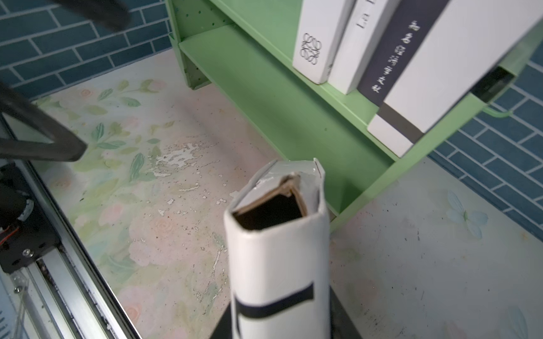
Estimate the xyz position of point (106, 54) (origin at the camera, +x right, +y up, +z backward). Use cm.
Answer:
(-45.5, 29.8, -62.0)

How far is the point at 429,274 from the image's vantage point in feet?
1.378

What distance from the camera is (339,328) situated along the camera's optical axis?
0.066 meters

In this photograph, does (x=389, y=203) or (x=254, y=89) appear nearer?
(x=254, y=89)

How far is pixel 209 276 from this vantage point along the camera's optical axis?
1.241 feet

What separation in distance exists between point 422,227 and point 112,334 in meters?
0.612

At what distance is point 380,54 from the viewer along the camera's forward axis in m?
0.199

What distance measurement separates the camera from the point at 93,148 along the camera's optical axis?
18.82 inches

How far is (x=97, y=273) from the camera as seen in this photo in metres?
0.367

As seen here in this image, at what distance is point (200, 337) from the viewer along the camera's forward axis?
13.14 inches

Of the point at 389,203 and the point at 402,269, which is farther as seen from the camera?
the point at 389,203

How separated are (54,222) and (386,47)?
22.22 inches

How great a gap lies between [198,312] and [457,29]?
44.0cm

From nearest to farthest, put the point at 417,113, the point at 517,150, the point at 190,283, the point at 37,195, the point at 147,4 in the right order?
the point at 417,113 → the point at 190,283 → the point at 37,195 → the point at 517,150 → the point at 147,4

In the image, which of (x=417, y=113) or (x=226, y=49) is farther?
(x=226, y=49)

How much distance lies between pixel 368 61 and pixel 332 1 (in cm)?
6.4

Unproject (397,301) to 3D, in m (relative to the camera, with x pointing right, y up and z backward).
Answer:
(0.237, -0.234, -0.387)

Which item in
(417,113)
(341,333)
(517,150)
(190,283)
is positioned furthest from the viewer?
(517,150)

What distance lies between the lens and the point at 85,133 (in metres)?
0.495

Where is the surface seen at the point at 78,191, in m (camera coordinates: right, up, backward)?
(-0.372, -0.041, -0.428)

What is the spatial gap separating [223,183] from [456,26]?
1.380ft

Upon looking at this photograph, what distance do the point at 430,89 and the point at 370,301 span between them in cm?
37.3

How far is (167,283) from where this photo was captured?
36.6 cm
